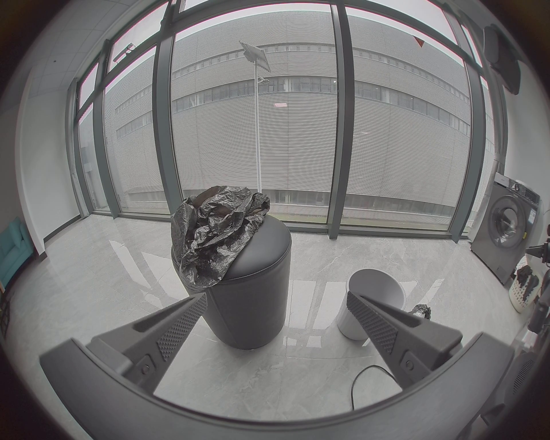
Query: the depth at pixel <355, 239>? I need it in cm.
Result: 111.9 cm.
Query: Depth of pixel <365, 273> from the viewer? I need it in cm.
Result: 50.3 cm.
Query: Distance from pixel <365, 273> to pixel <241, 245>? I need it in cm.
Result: 48.6 cm.
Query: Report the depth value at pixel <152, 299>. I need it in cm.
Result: 61.7 cm.
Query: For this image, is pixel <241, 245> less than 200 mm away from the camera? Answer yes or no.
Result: No.
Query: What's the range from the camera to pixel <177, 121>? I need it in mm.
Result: 1014 mm.
